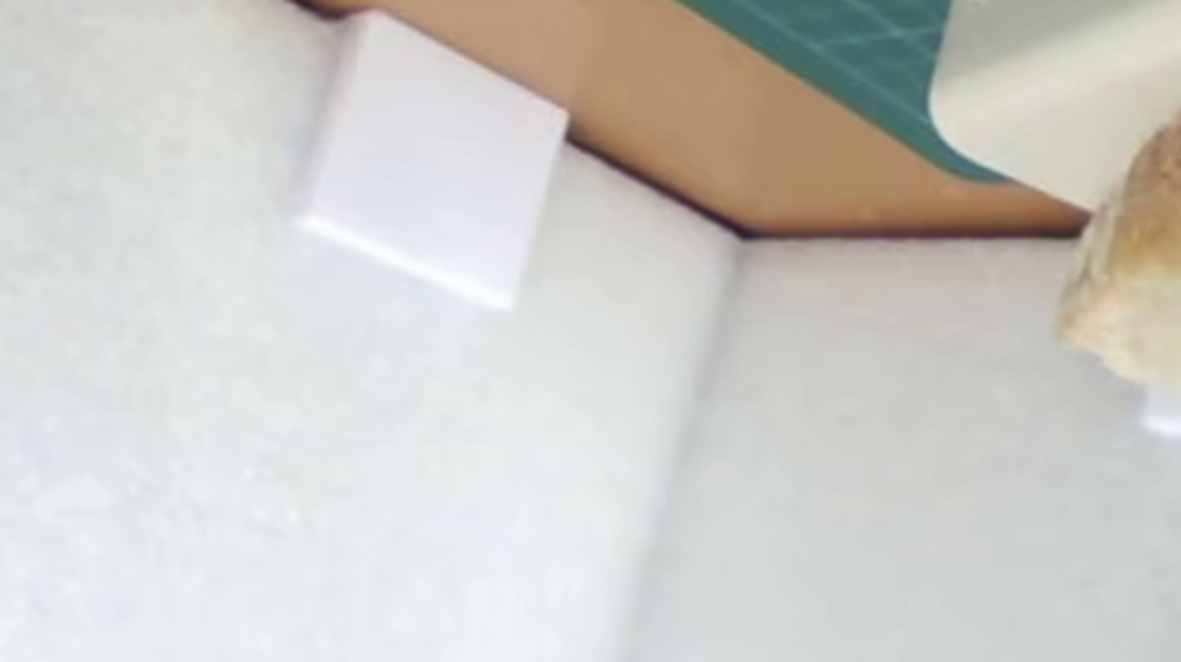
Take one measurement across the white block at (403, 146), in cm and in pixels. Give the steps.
Actual size ≈ 7.8 cm
Edge pixels: (321, 112), (542, 206)
Size in the image = √((542 − 321)² + (206 − 112)²) = 240 px
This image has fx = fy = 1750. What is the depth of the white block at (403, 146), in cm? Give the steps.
Depth = focal length × actual size ÷ size in the image = 1750 × 7.8 ÷ 240 = 56.9 cm
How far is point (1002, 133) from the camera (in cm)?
30.6
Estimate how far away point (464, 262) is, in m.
0.55
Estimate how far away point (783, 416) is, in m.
0.60
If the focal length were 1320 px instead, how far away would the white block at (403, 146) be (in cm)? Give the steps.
Depth = focal length × actual size ÷ size in the image = 1320 × 7.8 ÷ 240 = 42.9 cm
